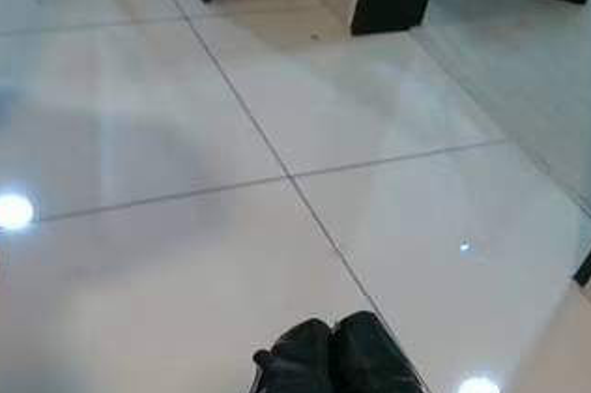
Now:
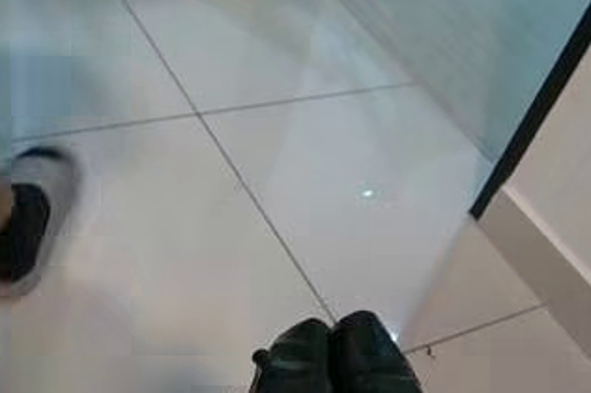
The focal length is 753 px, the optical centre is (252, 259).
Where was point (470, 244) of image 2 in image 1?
[575, 313]
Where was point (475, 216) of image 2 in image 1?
[581, 283]
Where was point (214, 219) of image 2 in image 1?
[306, 288]
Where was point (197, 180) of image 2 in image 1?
[288, 246]
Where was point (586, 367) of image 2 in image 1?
out of view
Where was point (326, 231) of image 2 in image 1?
[421, 299]
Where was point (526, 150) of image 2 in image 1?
out of view
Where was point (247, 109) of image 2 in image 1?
[338, 171]
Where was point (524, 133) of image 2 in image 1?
out of view
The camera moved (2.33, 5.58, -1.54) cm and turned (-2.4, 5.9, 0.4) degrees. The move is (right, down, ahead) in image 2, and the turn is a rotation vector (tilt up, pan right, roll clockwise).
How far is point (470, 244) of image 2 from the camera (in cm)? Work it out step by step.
Same point in image 1: (575, 313)
Lens distortion: small
Corrected for the turn = (575, 313) rotated by (2.4, -5.9, -0.4) degrees = (486, 278)
Disparity in y = 278 - 244 = 34 px
Pixels from centre = 278 - 259 = 19 px
Depth = (focal length * move down - pixels from centre * move ahead) / disparity = (753 * 5.58 - 19 * (-1.54)) / 34 = (4201.74 - (-29.26)) / 34 = 4231 / 34 = 124.4 cm
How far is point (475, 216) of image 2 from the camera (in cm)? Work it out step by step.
Same point in image 1: (581, 283)
Lens distortion: small
Corrected for the turn = (581, 283) rotated by (2.4, -5.9, -0.4) degrees = (492, 249)
Disparity in y = 249 - 216 = 33 px
Pixels from centre = 249 - 259 = -10 px
Depth = (focal length * move down - pixels from centre * move ahead) / disparity = (753 * 5.58 - (-10) * (-1.54)) / 33 = (4201.74 - 15.4) / 33 = 4186.34 / 33 = 126.9 cm
